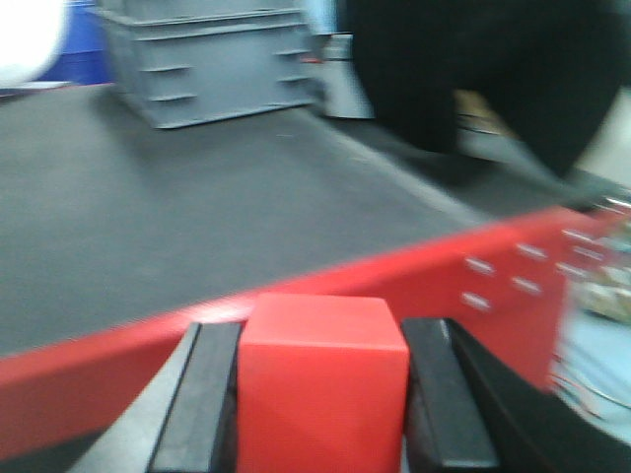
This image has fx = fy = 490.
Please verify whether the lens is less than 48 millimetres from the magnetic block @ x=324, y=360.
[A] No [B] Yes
A

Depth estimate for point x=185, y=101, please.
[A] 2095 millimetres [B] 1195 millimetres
B

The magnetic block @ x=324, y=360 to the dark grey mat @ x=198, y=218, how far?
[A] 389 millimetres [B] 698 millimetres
B

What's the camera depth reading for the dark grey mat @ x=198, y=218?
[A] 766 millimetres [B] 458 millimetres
A

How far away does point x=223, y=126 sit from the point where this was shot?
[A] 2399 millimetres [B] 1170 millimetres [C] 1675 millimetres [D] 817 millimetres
B

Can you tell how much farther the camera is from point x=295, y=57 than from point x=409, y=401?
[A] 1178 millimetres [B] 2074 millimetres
A

